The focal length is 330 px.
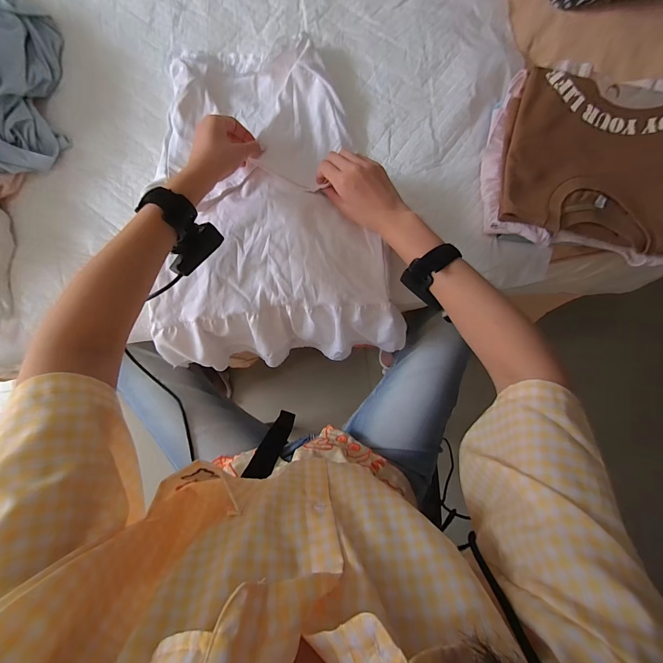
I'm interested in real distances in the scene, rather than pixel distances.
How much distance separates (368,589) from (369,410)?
41.7cm

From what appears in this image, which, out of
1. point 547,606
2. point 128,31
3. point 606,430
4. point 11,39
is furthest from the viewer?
point 606,430

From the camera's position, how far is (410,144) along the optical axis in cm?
50.0

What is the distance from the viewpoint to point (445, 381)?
57.5 centimetres

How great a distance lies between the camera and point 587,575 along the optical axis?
18.5 cm

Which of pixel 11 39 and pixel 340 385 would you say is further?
pixel 340 385

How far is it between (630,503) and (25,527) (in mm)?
1286

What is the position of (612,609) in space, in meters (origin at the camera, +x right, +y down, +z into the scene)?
(0.148, 0.146, 0.171)

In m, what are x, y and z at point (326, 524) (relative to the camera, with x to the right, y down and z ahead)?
(-0.004, 0.147, 0.249)

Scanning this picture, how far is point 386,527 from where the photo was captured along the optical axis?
0.250m

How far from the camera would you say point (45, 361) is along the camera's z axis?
0.248 m

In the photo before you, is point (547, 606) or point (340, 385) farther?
point (340, 385)

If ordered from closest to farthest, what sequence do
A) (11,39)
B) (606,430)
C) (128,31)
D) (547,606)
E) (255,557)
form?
(547,606) → (255,557) → (11,39) → (128,31) → (606,430)

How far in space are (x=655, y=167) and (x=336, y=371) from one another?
0.942 meters

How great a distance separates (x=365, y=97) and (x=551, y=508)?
22.41 inches

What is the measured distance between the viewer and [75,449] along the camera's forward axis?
21.9 cm

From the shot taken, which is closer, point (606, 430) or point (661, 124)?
point (661, 124)

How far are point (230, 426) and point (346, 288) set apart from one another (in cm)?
32.2

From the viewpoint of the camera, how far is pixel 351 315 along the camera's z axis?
508 millimetres

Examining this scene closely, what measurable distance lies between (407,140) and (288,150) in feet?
0.602

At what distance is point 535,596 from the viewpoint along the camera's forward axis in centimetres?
19.0

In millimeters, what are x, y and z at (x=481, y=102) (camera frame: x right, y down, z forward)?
(235, -360, 511)

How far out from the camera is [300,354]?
124.4 cm
